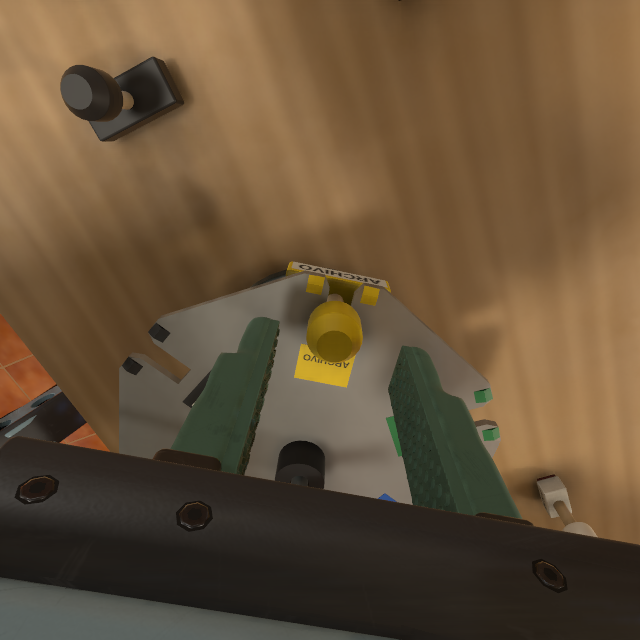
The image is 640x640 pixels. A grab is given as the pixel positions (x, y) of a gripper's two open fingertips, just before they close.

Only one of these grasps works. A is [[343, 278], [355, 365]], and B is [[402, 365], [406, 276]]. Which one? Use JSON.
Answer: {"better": "A", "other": "misses"}

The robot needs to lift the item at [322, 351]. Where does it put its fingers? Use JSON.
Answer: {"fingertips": [[332, 280], [337, 367]]}

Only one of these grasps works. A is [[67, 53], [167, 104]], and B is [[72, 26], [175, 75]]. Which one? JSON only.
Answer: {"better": "A", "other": "slips"}

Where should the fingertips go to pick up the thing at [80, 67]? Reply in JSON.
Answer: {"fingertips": [[112, 48], [116, 145]]}

